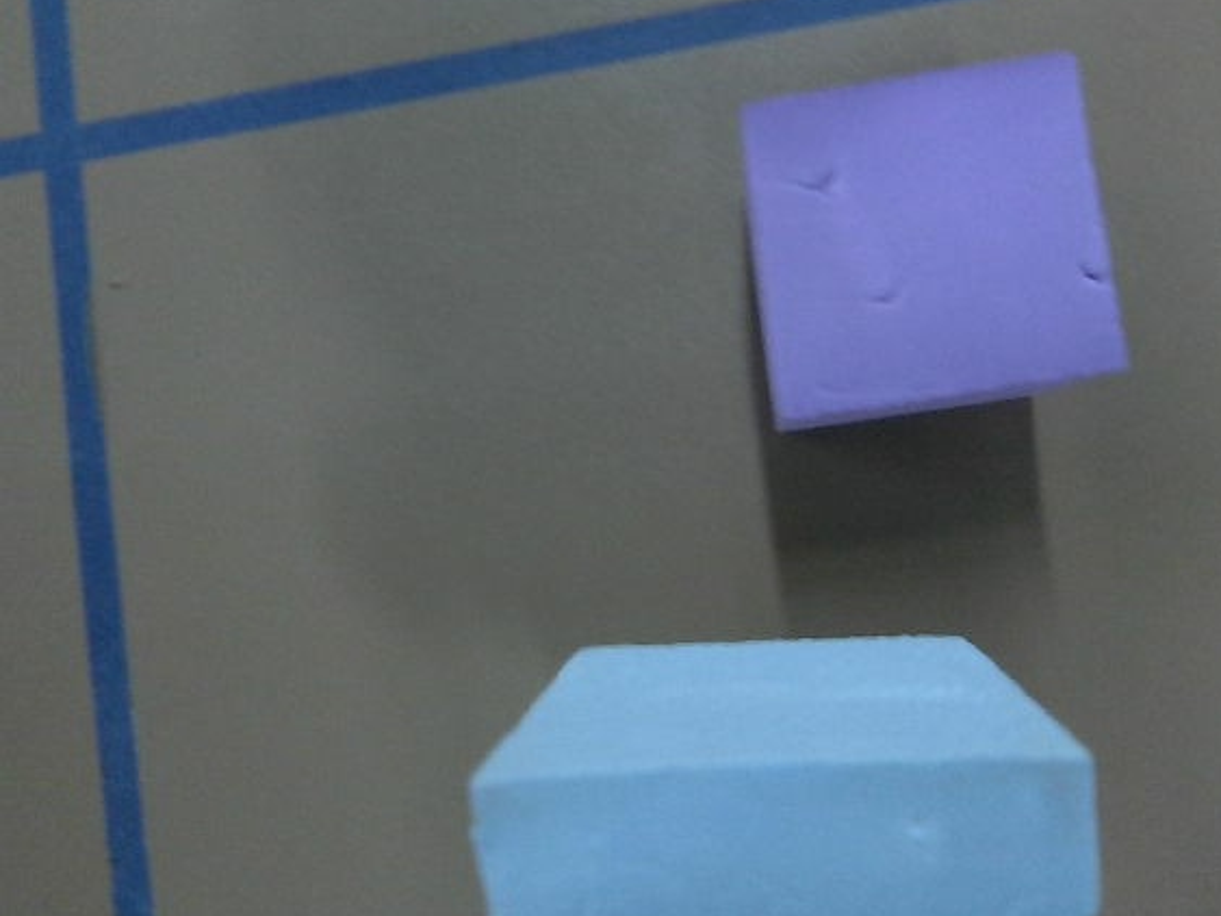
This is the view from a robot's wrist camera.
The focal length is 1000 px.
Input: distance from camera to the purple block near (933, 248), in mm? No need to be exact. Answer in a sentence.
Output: The purple block near (933, 248) sits 179 millimeters from the camera.
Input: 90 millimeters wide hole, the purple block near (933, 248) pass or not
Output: yes
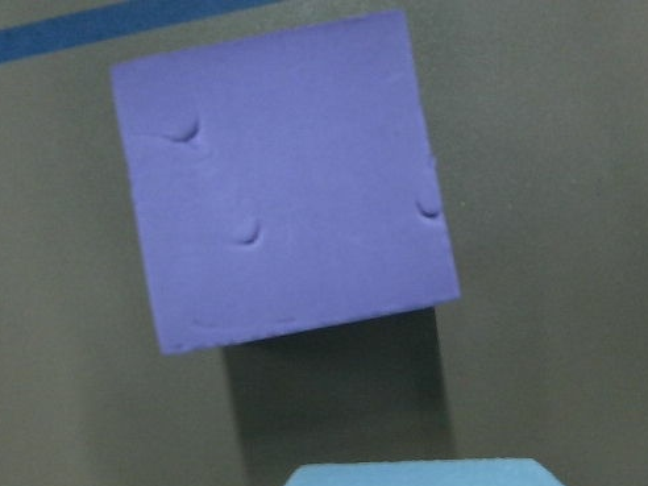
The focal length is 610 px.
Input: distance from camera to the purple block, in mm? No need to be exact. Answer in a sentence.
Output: The purple block sits 121 millimeters from the camera.
